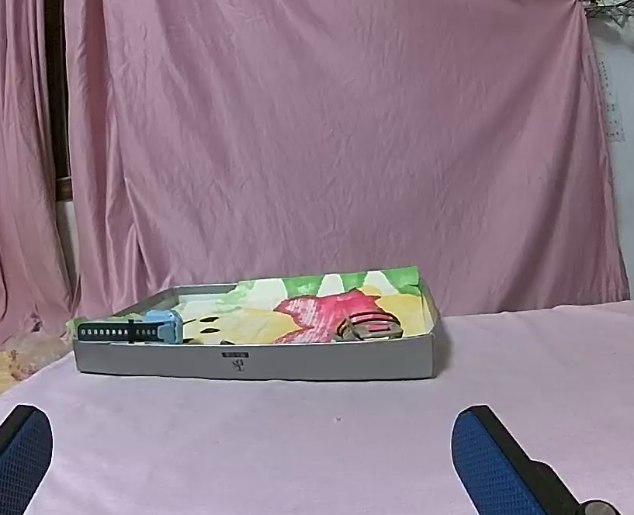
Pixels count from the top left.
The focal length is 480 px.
Query: Depth of the surface at (241, 127) from the viewer?
Options: 123 cm | 535 cm | 257 cm
Result: 123 cm
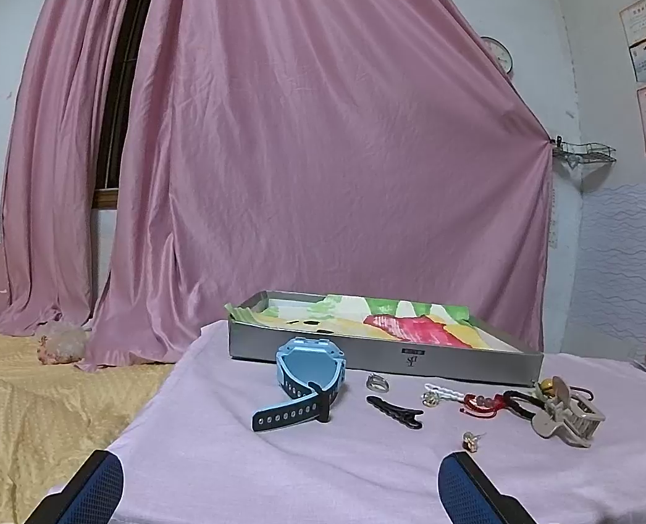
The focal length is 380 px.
Query: Depth of the surface at (146, 128) from the viewer?
Options: 57 cm | 29 cm | 112 cm | 219 cm
Result: 112 cm
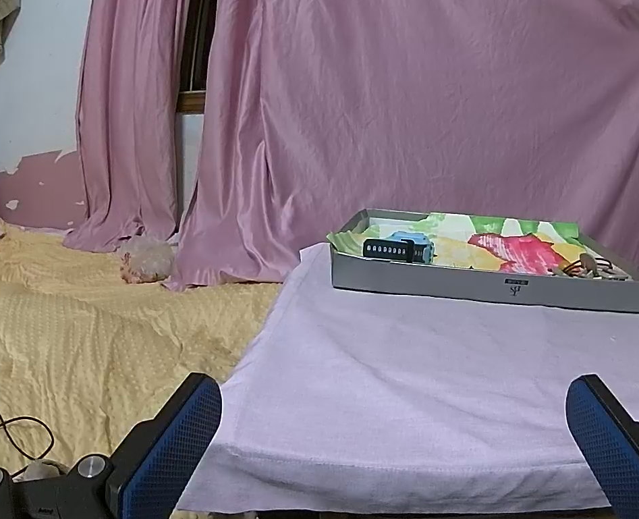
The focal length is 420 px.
Query: Depth of the surface at (429, 199) from the viewer?
Options: 65 cm | 118 cm
Result: 118 cm
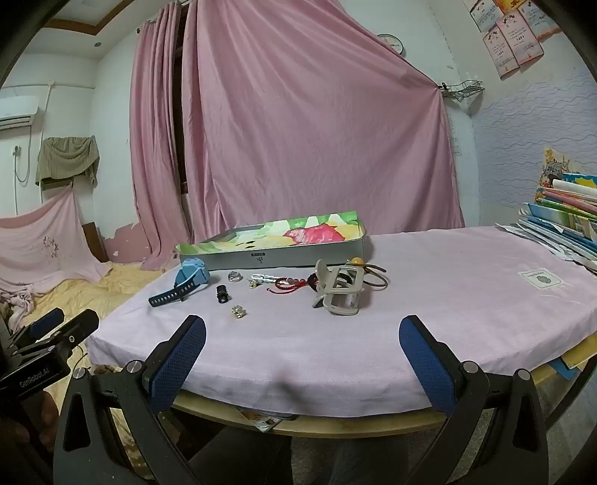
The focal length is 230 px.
Query: Depth of the surface at (256, 168) from the viewer?
Options: 115 cm | 26 cm | 55 cm
Result: 115 cm
